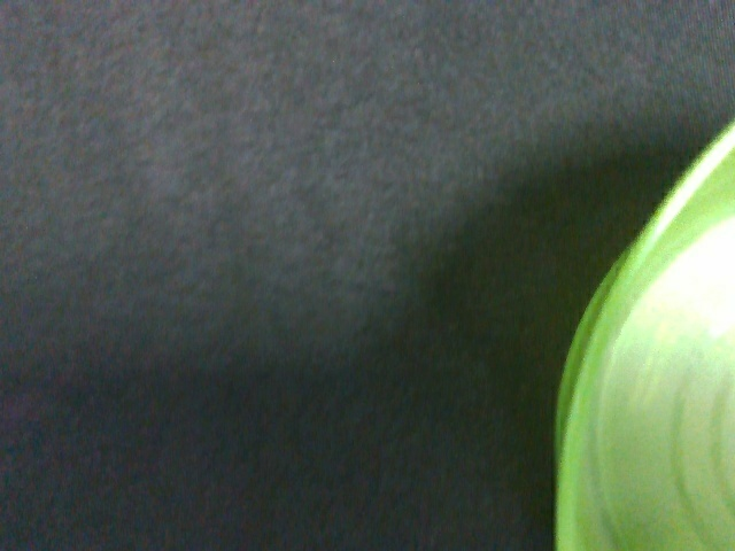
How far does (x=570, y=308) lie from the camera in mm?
123

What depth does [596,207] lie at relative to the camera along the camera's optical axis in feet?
0.403

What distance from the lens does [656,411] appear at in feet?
0.394

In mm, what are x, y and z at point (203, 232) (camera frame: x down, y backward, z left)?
(-8, -124, 29)

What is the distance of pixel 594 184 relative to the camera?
4.84 inches

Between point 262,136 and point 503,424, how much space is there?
0.217ft

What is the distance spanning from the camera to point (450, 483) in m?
0.123

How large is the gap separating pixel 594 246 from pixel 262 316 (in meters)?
0.060

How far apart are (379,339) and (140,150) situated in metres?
0.054

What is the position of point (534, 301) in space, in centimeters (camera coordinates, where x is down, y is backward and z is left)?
(0.4, -12.3, -2.9)

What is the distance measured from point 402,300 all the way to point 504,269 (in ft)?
0.062

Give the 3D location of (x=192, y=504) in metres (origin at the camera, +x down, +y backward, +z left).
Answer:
(0.040, -0.123, 0.031)

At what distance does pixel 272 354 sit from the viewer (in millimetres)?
123

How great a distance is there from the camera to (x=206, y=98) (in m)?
0.123

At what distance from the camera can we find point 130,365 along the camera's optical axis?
12.4 centimetres

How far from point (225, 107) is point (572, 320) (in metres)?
0.072

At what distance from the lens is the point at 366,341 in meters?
0.123

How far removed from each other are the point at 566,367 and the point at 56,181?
0.095m
